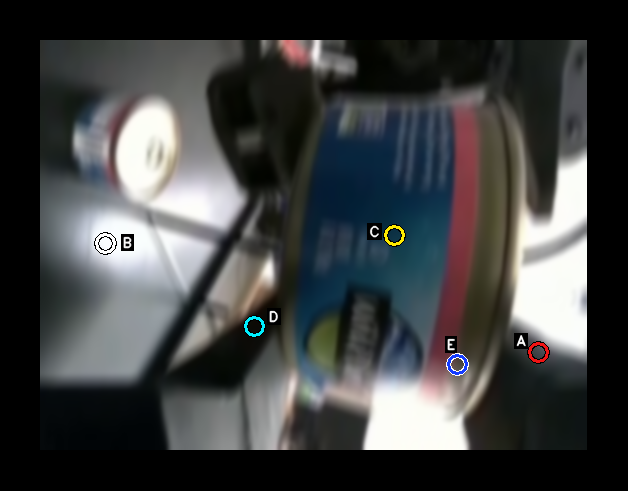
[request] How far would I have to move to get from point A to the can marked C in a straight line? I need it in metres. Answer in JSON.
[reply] {"value_m": 0.034}
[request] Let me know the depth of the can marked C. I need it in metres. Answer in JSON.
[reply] {"value_m": 0.070}
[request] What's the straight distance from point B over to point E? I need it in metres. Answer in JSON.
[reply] {"value_m": 0.380}
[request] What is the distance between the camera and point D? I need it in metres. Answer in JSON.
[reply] {"value_m": 0.079}
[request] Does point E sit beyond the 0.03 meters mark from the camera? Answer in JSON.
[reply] {"value": true}
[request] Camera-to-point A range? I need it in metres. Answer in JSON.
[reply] {"value_m": 0.065}
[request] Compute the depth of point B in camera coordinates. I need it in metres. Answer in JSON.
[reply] {"value_m": 0.374}
